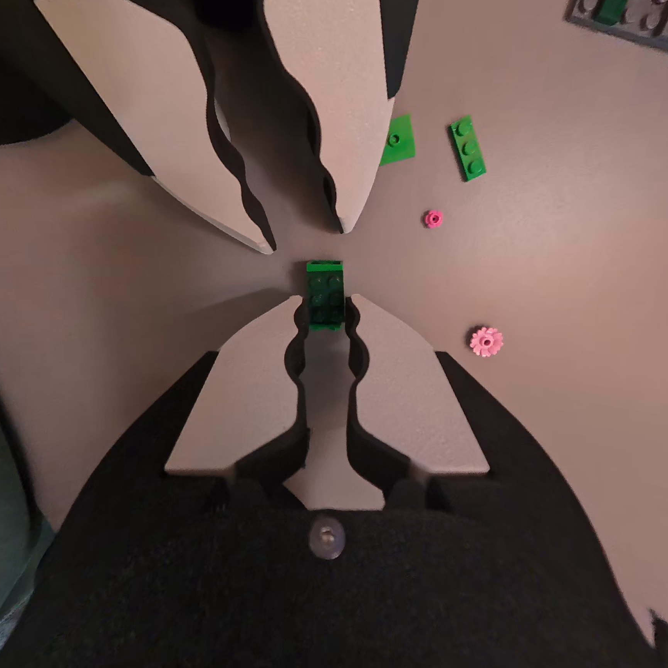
Q1. Please tell me the depth of the spot at 22,219 as seen from the camera. [millimetres]
A1. About 146 mm.

Q2. Please estimate how far the spot at 192,89 lies from the spot at 245,366. [millimetres]
A2. About 74 mm.

Q3. Distance, the spot at 640,502 to the spot at 215,330, in millimetres?
A3. About 257 mm.

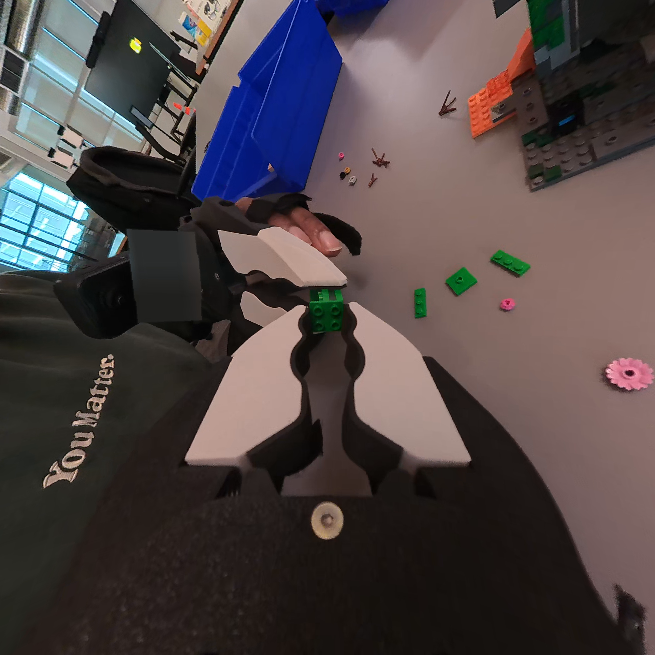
Q4. Please tell me the depth of the spot at 413,291 as seen from the camera. [millimetres]
A4. About 231 mm.

Q5. Please estimate how far the spot at 591,155 lies from the spot at 413,291. [millimetres]
A5. About 134 mm.

Q6. Distance, the spot at 207,45 to the spot at 37,238, in millimetres?
A6. About 4855 mm.

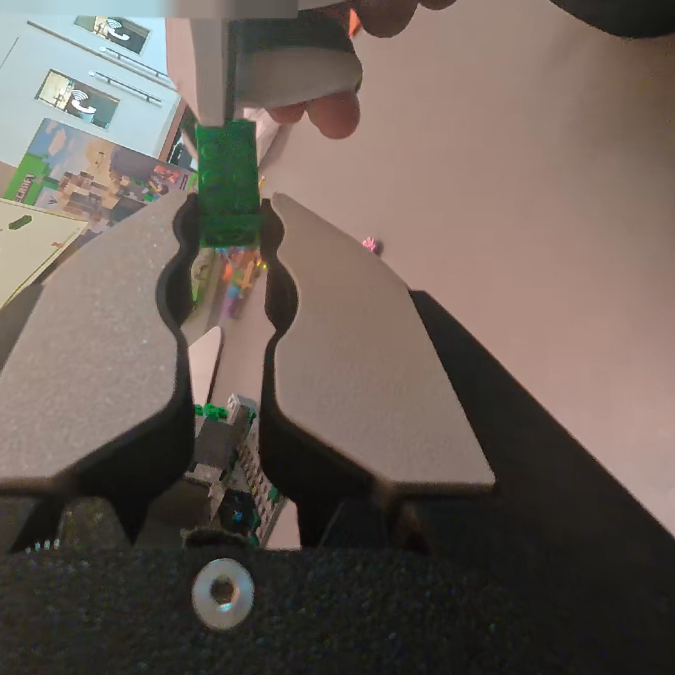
Q7. Please tell me the depth of the spot at 369,440 as seen from the camera. [millimetres]
A7. About 74 mm.

Q8. Please estimate how far the spot at 624,409 lies from the spot at 411,204. [millimetres]
A8. About 152 mm.

Q9. Distance, the spot at 484,31 to the spot at 251,437, in millimetres?
A9. About 275 mm.

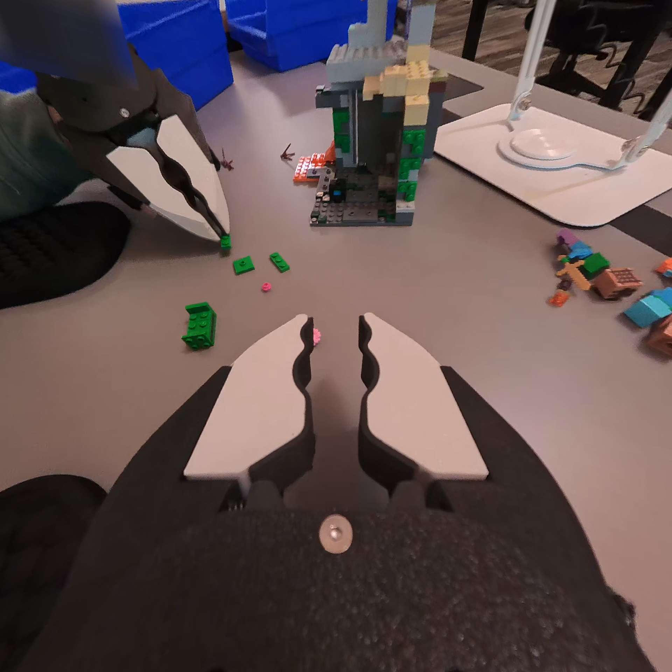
Q10. Please tell me the depth of the spot at 211,77 as seen from the camera. [millimetres]
A10. About 473 mm.

Q11. Please estimate how far the spot at 211,77 lies from the spot at 249,491. [millimetres]
A11. About 651 mm.

Q12. Distance, the spot at 519,451 to the spot at 395,408, in millimetres?
A12. About 31 mm.

